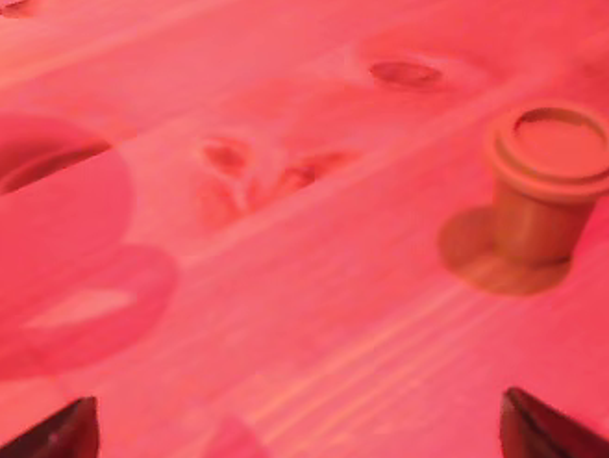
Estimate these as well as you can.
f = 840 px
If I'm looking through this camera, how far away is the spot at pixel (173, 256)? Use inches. Its depth is about 7.9 in.
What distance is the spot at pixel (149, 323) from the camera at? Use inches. Approximately 7.3 in.
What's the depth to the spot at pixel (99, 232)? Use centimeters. 20.7 cm.
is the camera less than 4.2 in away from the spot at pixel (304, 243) Nope.
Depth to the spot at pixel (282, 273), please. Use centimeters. Around 19.8 cm.
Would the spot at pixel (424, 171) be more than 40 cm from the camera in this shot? Nope.
